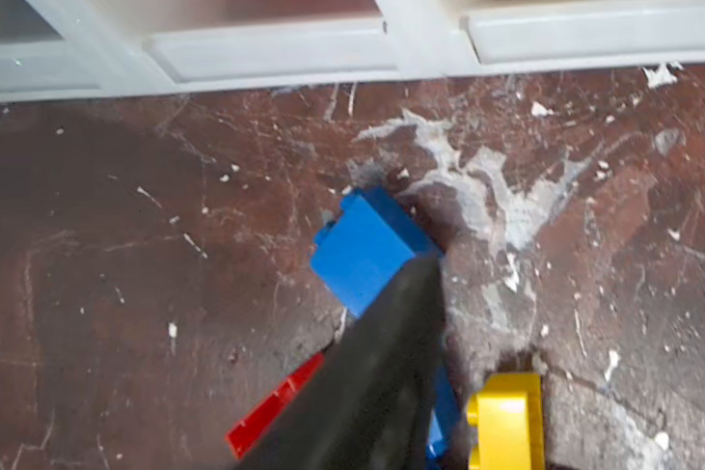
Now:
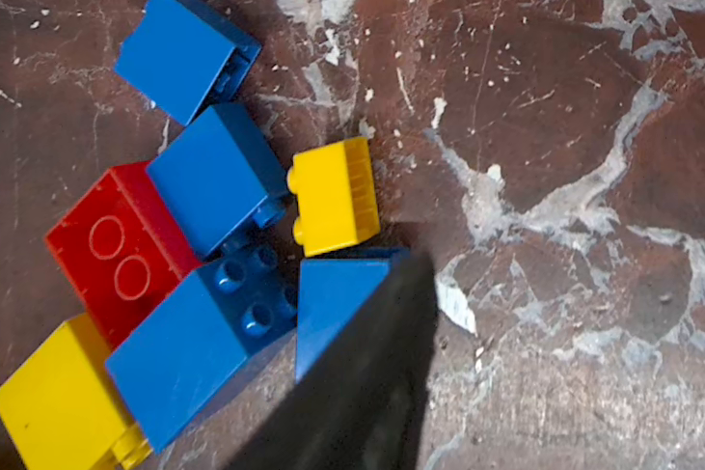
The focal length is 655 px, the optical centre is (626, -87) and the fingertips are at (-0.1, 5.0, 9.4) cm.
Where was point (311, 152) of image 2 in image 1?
[490, 384]
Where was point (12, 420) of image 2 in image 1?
out of view
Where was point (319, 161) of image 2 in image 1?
[503, 404]
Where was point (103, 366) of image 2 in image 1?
out of view
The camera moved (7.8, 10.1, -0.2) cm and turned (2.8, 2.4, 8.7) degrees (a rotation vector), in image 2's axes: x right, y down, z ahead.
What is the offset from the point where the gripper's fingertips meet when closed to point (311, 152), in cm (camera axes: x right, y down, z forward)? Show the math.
Match in image 1: (490, 384)
Lens distortion: small
With the camera's turn undone = (490, 384) rotated by (-2.8, -2.4, -8.7) degrees = (534, 456)
Disparity in y = 456 − 152 = 304 px
Pixels from centre = 456 − (-87) = 543 px
Depth = (focal length × move down − pixels from centre × move ahead) ÷ disparity = (655 × 10.1 − 543 × (-0.2)) ÷ 304 = (6615.5 − (-108.6)) ÷ 304 = 6724.1 ÷ 304 = 22.1 cm
Right of the camera ≈ -10.6 cm
Down from the camera ≈ 7.5 cm
Offset = (right, down, depth) − fingertips = (-10.6, 7.5, 22.1) − (-0.1, 5.0, 9.4) = (-10.5, 2.5, 12.7) cm
Between the fingers? no
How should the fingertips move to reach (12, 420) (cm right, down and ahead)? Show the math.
Match in image 1: out of view, so can't triangulate
Depth by eye ≈ 20.7 cm
Right of the camera ≈ -19.5 cm
Down from the camera ≈ 15.1 cm
Offset = (right, down, depth) − fingertips = (-19.5, 15.1, 20.7) − (-0.1, 5.0, 9.4) = (-19.4, 10.1, 11.3) cm
Between the fingers? no
